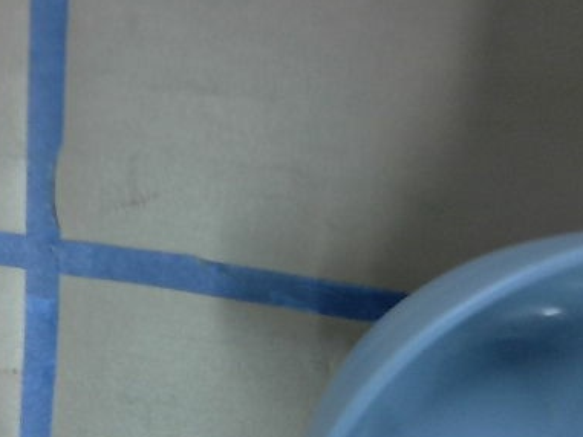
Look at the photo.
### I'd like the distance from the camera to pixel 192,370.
0.202m

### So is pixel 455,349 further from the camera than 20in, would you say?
no

